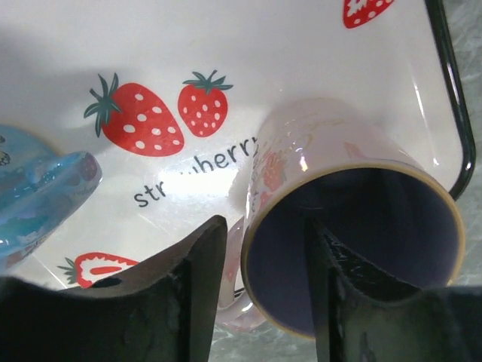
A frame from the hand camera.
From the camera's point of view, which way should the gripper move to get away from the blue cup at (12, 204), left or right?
Right
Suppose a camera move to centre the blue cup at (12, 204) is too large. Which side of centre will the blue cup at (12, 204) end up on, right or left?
Right
